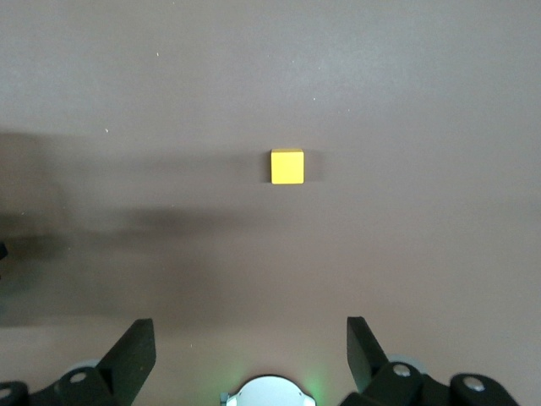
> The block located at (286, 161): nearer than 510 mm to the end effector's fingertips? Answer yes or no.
yes
